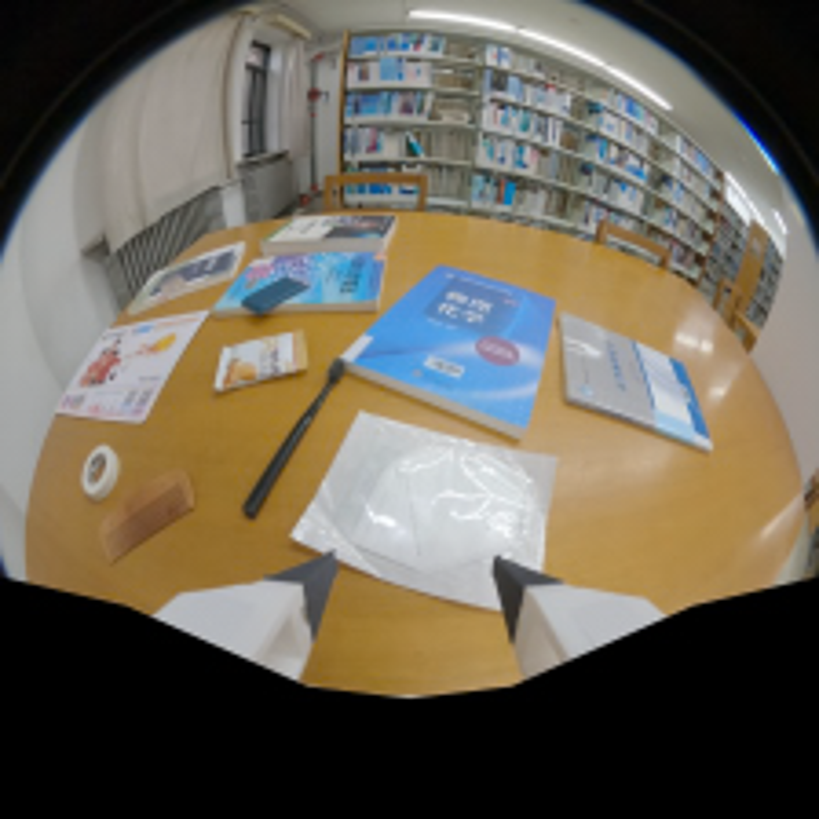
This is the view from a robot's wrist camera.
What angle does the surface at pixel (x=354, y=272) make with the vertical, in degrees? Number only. 89
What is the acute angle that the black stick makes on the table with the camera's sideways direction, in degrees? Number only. 72
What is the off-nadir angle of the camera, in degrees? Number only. 40
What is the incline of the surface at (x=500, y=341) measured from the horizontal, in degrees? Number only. 2
